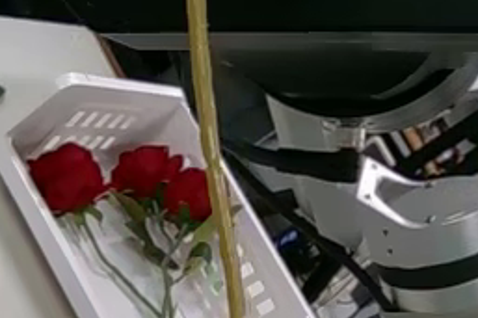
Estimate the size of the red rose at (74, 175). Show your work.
Actual size ~ 6.2 cm
Edges: (41, 192), (97, 164)
Size in the image = sqrt((97 - 41)**2 + (192 - 164)**2) = 63 px
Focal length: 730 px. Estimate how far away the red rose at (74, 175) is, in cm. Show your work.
Distance from the camera = focal length * actual size / size in the image = 730 * 6.2 / 63 = 71.8 cm
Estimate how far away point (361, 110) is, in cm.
23.4
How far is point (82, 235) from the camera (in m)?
0.770
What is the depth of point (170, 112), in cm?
88.8
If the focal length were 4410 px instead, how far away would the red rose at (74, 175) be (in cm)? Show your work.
Distance from the camera = focal length * actual size / size in the image = 4410 * 6.2 / 63 = 434.0 cm
